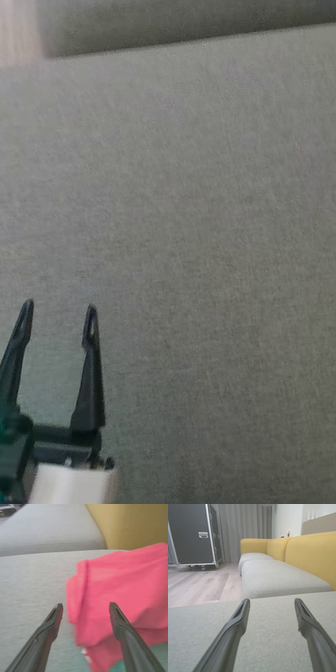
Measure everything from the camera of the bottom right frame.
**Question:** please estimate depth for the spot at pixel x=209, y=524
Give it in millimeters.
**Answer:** 2274 millimeters

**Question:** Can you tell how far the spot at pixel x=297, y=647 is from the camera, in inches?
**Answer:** 7.9 inches

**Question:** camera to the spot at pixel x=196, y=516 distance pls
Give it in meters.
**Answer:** 2.214 meters

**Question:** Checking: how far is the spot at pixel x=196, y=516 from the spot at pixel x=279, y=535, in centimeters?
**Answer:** 173.5 centimeters

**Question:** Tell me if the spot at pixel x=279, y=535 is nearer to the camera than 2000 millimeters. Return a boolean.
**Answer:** false

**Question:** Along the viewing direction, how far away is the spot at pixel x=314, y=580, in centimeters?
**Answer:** 70.1 centimeters

